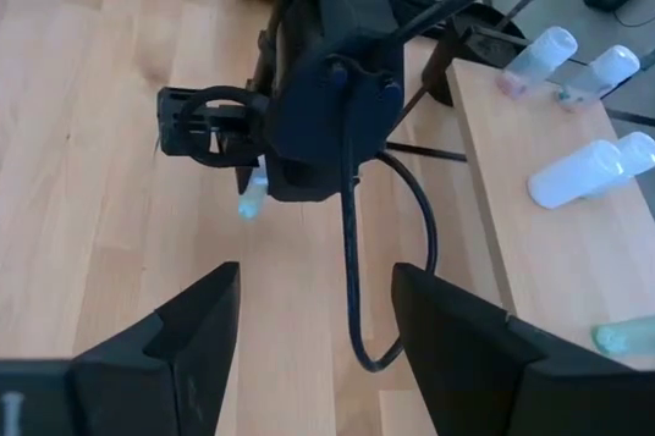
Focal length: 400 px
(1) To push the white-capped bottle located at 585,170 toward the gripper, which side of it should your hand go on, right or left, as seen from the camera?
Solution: right
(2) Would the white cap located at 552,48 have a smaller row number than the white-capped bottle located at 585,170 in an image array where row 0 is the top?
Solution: yes
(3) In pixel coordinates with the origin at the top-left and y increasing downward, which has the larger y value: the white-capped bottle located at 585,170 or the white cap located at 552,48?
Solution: the white-capped bottle
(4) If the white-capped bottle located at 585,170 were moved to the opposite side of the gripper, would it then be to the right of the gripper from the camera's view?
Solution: no
